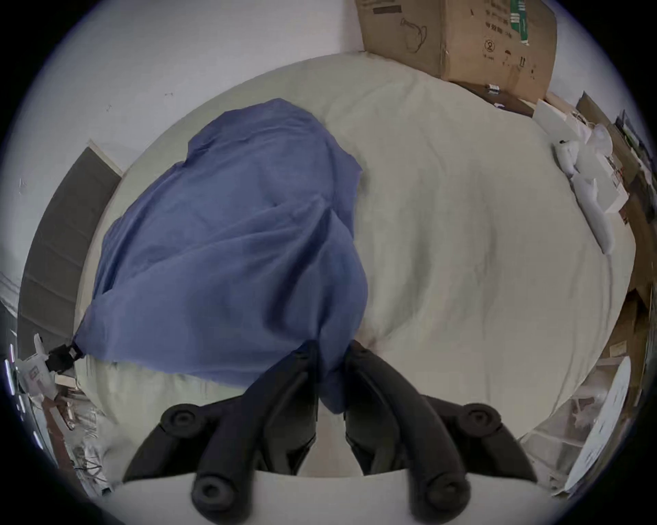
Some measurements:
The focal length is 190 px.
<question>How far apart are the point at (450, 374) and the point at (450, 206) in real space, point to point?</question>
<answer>13.4 cm</answer>
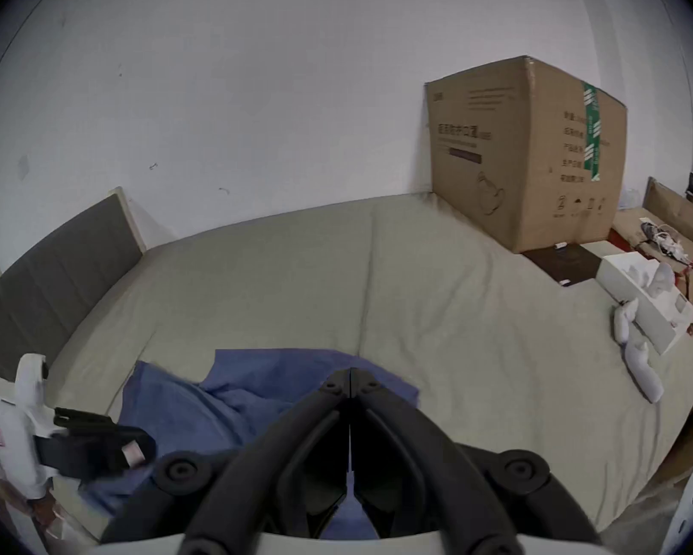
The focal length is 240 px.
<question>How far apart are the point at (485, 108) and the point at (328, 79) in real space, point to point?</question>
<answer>60.1 cm</answer>
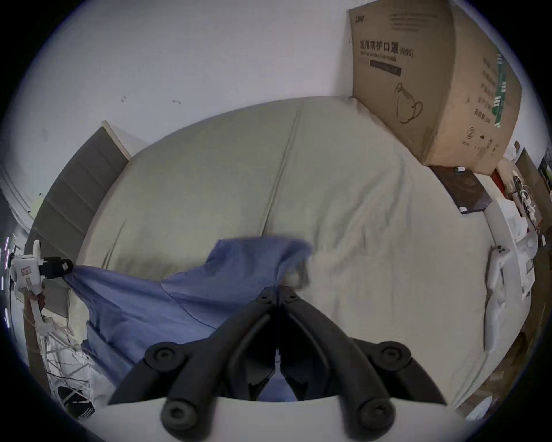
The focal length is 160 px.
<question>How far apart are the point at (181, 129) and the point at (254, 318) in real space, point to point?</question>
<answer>104.5 cm</answer>
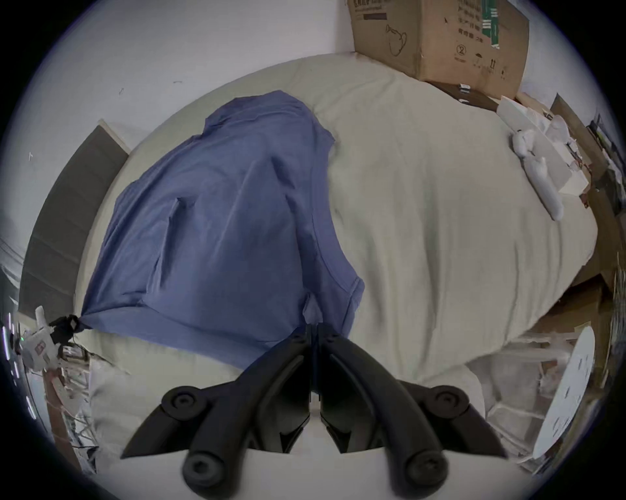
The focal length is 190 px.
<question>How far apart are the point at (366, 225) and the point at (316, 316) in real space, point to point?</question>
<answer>9.6 cm</answer>
